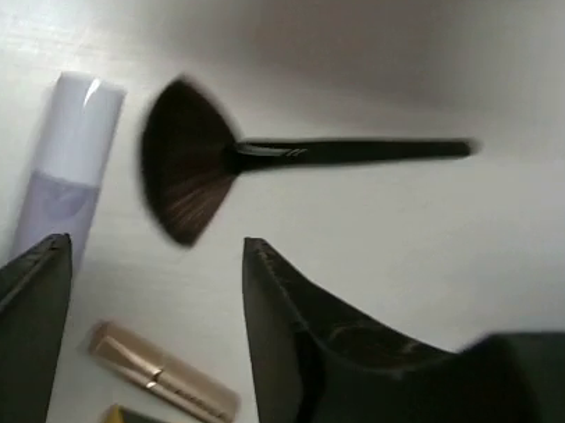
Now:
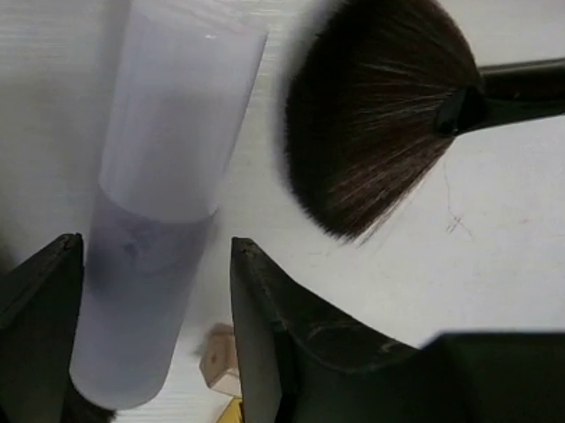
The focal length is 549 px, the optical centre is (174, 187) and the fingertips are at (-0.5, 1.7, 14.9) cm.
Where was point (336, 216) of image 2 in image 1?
[177, 227]
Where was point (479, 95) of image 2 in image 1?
[241, 147]
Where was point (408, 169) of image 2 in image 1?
[214, 193]
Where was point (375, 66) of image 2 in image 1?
[184, 123]
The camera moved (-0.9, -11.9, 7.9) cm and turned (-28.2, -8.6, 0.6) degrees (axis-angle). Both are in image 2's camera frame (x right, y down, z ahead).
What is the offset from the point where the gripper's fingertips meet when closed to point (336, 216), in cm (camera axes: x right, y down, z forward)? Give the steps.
In image 1: (177, 227)
Lens distortion: small
Without the rotation = (177, 227) rotated by (28.2, 8.6, -0.6) degrees = (265, -60)
Disparity in y = -60 - 216 = -276 px
Pixels from centre = -60 - 187 = -247 px
Depth = (focal length × move down - pixels from centre × move ahead) / disparity = (549 × (-11.9) - (-247) × 7.9) / (-276) = (-6533.1 - (-1951.3)) / (-276) = -4581.8 / (-276) = 16.6 cm
Right of the camera = (x - centre x) × depth / focal length = (336 - 174) × 16.6 / 549 = 4.9 cm
Down from the camera = (y - centre y) × depth / focal length = (216 - 187) × 16.6 / 549 = 0.9 cm
From the fingertips = (right, down, depth) - fingertips = (4.9, 0.9, 16.6) - (-0.5, 1.7, 14.9) = (5.4, -0.8, 1.7) cm
Between the fingers? no
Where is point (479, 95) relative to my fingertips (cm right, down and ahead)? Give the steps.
In image 1: (241, 147)
Lens distortion: small
Without the rotation = (241, 147) rotated by (28.2, 8.6, -0.6) degrees = (347, -170)
Disparity in y = -170 - 95 = -265 px
Pixels from centre = -170 - 187 = -357 px
Depth = (focal length × move down - pixels from centre × move ahead) / disparity = (549 × (-11.9) - (-357) × 7.9) / (-265) = (-6533.1 - (-2820.3)) / (-265) = -3712.8 / (-265) = 14.0 cm
Right of the camera = (x - centre x) × depth / focal length = (479 - 174) × 14.0 / 549 = 7.8 cm
Down from the camera = (y - centre y) × depth / focal length = (95 - 187) × 14.0 / 549 = -2.3 cm
From the fingertips = (right, down, depth) - fingertips = (7.8, -2.3, 14.0) - (-0.5, 1.7, 14.9) = (8.3, -4.0, -0.9) cm
Between the fingers? no
